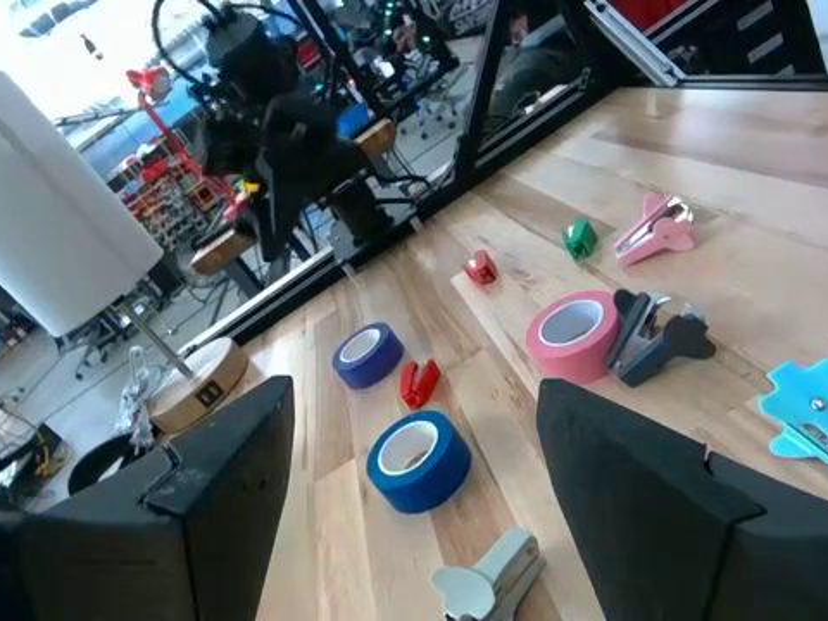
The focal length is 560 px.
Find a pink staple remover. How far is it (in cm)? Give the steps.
Position in the image: (661, 233)
Opposite edges: (628, 231), (692, 216)
Span in the image = sqrt((692 - 628)^2 + (231 - 216)^2) = 66 px
Real span ≈ 4.3 cm
Depth = focal length * real span / span in the image = 560 * 4.3 / 66 = 36.5 cm
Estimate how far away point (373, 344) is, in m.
0.504
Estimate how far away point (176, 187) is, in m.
4.671
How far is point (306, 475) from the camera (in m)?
0.440
